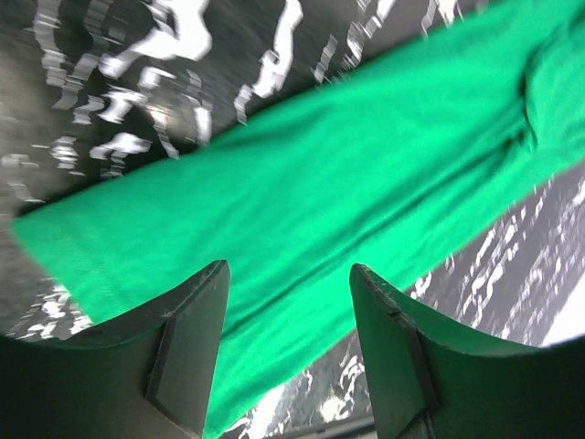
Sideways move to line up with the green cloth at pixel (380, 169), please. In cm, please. I'd say 6.5 cm to the right.
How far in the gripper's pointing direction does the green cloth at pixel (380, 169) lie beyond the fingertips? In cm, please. 11.9 cm ahead.
